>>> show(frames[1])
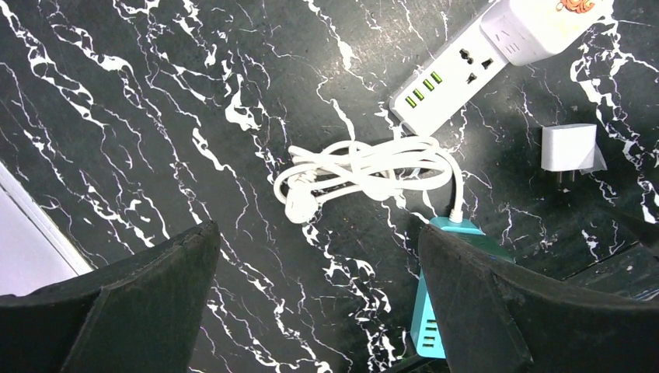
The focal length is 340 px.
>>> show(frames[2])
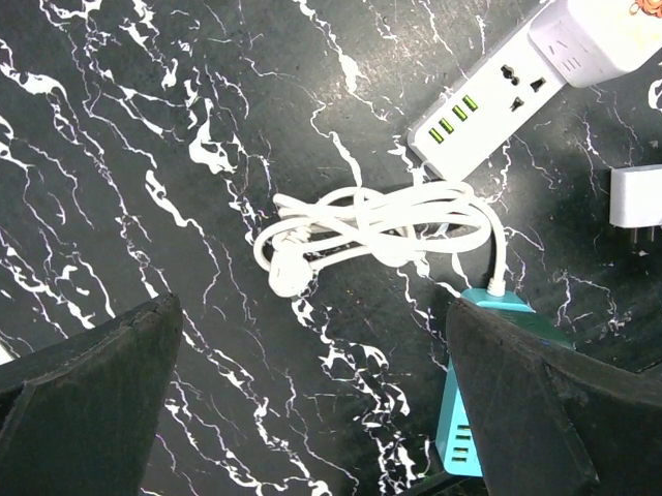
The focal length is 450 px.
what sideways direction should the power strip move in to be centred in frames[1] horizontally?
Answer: left
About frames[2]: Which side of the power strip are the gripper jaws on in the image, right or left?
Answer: left
